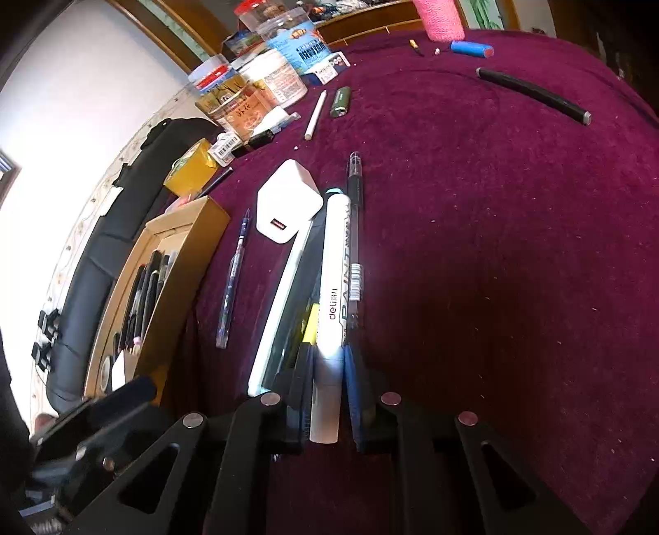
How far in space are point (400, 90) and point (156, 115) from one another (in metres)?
1.690

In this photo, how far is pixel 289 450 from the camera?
0.065m

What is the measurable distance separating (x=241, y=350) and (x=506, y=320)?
164mm

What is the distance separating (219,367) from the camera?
16.9 centimetres

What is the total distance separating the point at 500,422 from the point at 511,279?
0.229 ft

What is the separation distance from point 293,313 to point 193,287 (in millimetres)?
130

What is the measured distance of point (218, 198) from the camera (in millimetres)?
298

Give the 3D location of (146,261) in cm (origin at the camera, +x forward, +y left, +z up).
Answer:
(33.0, 28.7, 3.5)

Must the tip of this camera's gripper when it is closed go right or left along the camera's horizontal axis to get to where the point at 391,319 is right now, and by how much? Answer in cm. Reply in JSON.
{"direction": "right", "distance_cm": 3.3}

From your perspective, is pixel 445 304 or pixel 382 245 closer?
pixel 445 304

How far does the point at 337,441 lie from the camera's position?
111 millimetres

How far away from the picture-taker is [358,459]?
0.102 meters

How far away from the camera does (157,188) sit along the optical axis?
1016 mm

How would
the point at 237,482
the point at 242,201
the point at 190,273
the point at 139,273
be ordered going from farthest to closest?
the point at 139,273, the point at 242,201, the point at 190,273, the point at 237,482

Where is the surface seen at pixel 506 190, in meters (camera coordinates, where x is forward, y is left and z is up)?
(0.122, -0.115, 0.059)

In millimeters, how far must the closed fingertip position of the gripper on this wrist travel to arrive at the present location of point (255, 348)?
58

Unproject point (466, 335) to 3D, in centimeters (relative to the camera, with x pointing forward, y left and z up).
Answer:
(10.5, -6.7, -2.5)

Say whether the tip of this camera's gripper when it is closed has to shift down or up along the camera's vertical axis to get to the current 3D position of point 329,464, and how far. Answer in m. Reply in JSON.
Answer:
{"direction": "down", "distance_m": 0.056}

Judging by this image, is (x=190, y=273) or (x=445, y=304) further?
(x=190, y=273)

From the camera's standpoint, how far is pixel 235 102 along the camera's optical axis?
28.3cm

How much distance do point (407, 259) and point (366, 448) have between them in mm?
103

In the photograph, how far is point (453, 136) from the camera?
160 millimetres

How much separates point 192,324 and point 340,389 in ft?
0.516

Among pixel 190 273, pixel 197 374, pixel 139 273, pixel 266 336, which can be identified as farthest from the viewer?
pixel 139 273

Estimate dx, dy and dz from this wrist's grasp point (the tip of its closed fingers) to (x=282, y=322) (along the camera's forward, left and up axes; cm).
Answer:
(1.8, 2.6, 1.4)

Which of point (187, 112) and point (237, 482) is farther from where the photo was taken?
point (187, 112)

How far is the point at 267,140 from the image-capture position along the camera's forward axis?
302 millimetres
